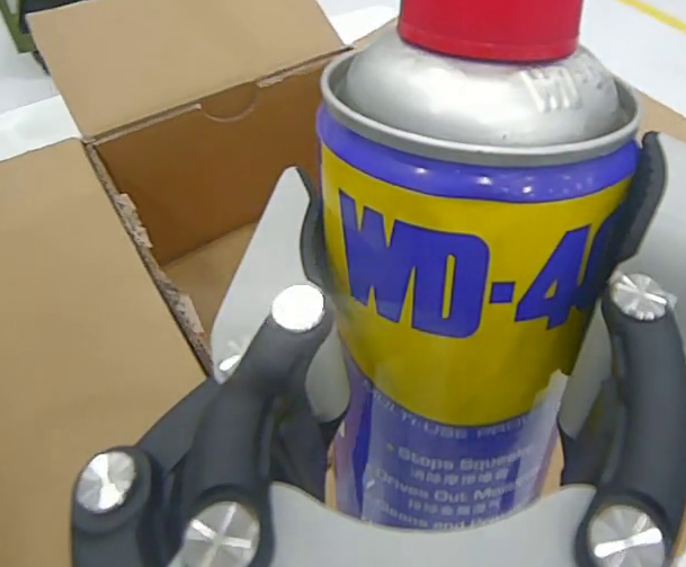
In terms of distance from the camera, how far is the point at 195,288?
0.524m

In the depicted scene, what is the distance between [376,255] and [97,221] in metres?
0.313

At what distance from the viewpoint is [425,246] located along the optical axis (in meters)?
0.088

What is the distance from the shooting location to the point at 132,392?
0.959ft

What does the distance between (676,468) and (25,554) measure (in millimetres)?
266

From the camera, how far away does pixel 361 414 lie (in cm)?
12.0

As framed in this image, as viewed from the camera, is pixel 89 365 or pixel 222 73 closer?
pixel 89 365

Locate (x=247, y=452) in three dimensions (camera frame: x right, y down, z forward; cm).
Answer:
(-1.2, 2.1, 7.7)

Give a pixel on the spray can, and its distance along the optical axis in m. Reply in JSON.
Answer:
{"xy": [471, 184], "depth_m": 0.080}

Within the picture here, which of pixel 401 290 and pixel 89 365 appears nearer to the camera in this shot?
pixel 401 290

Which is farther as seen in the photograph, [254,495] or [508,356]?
[508,356]

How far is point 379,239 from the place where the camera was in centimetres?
9.3

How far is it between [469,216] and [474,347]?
2.6 cm

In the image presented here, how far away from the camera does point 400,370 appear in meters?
0.105

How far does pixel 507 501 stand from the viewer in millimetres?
123

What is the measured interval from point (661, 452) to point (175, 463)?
66 millimetres

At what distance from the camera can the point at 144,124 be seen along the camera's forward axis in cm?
43.5

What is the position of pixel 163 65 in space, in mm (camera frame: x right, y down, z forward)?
(-148, -175, 443)
